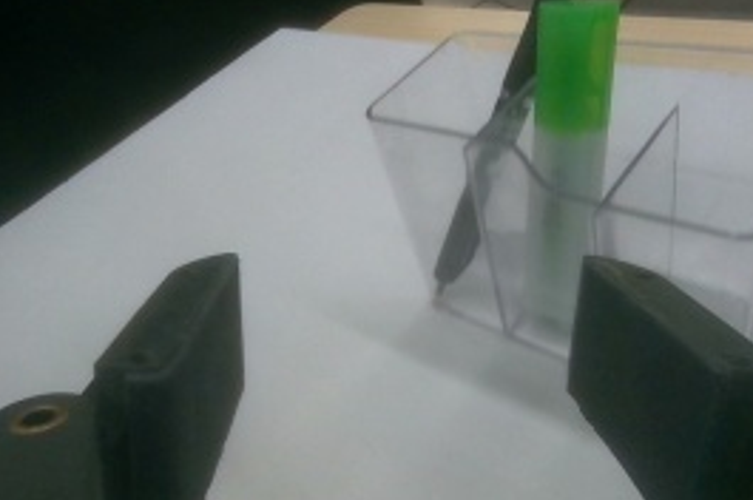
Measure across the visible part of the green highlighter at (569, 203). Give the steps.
Real size ≈ 10.9 cm
Edges: (563, 325), (579, 1)
Apparent size = sqrt((579 - 563)^2 + (325 - 1)^2) = 324 px
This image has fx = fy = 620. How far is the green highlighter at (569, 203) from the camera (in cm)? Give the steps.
Distance from the camera = focal length * real size / apparent size = 620 * 10.9 / 324 = 20.9 cm
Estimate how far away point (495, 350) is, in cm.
25.3
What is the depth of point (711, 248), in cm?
15.8
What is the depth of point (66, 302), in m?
0.367
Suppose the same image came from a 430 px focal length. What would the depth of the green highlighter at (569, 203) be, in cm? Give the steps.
Distance from the camera = focal length * real size / apparent size = 430 * 10.9 / 324 = 14.5 cm
